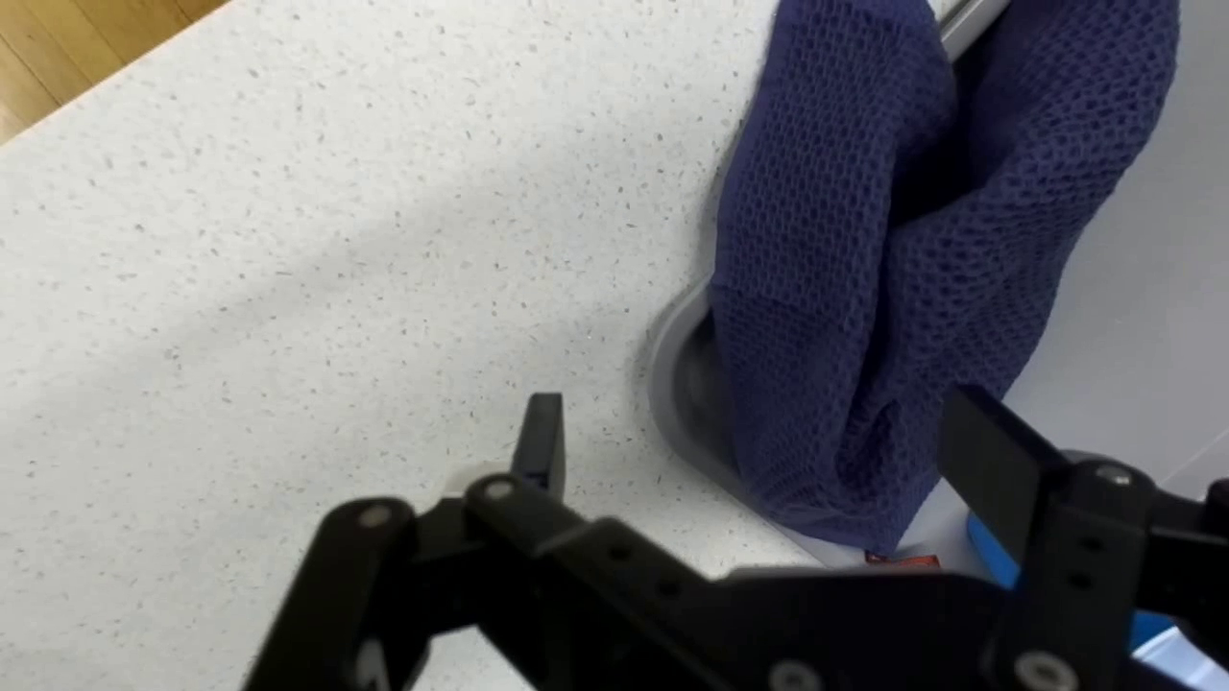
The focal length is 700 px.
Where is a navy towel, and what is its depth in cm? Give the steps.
Position in the image: (924, 178)
Edges: (725, 185), (1055, 287)
Size in pixels = √((1055 - 725)² + (287 - 185)²) = 345 px
True size ≈ 12.7 cm
Distance from the camera = focal length × true size / size in pixels = 700 × 12.7 / 345 = 25.8 cm
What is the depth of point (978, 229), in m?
0.218
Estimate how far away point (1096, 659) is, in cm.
7.0
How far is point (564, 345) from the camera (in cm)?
31.8
